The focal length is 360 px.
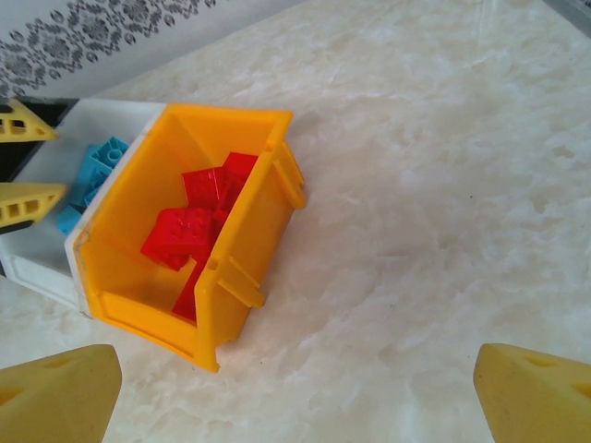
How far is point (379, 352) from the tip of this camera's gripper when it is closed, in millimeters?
159

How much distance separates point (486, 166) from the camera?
278mm

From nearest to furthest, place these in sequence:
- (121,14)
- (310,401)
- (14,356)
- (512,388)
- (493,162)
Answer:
(512,388) < (310,401) < (493,162) < (14,356) < (121,14)

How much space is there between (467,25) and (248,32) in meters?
0.267

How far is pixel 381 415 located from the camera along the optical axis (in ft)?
0.711

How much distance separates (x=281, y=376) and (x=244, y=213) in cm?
11.4

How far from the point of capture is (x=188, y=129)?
31.3 cm

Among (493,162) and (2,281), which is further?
(2,281)

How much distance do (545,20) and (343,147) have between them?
0.222m

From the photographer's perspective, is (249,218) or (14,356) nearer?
(249,218)

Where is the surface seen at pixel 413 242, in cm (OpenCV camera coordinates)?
(8.6, 1.2, 26.6)

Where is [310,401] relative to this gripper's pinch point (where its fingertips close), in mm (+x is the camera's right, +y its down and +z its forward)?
(9, 78, 139)

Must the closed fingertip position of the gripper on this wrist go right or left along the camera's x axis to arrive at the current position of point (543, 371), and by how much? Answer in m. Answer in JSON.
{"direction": "right", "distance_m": 0.050}

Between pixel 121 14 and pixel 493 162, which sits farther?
pixel 121 14

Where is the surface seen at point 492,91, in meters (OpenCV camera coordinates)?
(0.170, -0.116, 0.311)

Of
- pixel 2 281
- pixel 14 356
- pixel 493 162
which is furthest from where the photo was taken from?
pixel 2 281

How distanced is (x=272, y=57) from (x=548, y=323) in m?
0.382

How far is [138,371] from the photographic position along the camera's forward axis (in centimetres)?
28.0

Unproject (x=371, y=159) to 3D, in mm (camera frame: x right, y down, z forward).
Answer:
(66, -57, 314)

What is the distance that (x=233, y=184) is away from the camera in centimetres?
28.2

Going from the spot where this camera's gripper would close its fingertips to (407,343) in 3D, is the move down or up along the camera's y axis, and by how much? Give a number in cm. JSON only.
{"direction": "down", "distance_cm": 4.1}

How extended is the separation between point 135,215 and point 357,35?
0.308 metres

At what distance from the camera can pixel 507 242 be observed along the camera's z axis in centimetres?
24.5

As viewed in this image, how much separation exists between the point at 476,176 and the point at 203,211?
0.691 feet

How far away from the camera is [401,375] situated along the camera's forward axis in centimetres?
22.5

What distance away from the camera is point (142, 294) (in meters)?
0.306

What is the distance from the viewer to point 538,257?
0.234m
